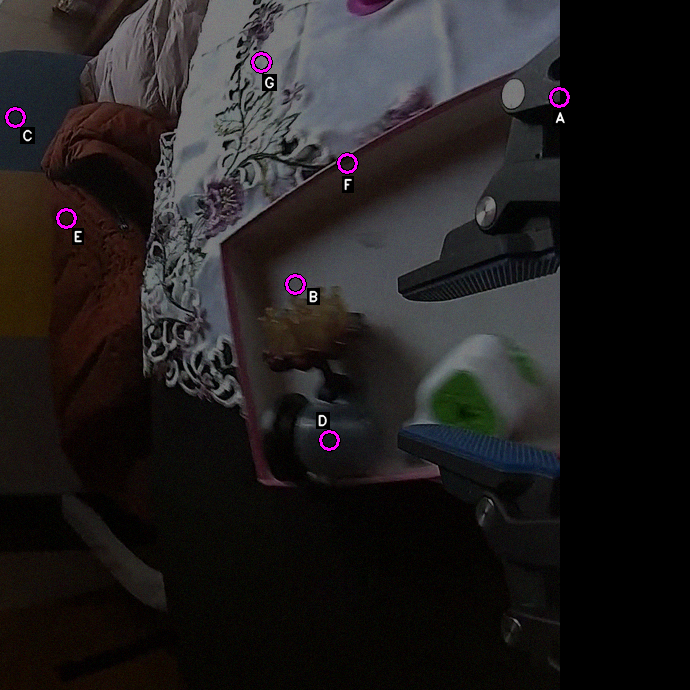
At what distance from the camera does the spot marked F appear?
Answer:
231mm
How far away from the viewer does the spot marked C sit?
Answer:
706mm
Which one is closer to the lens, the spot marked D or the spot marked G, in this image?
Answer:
the spot marked D
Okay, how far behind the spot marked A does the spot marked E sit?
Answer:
630mm
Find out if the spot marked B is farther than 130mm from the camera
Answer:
yep
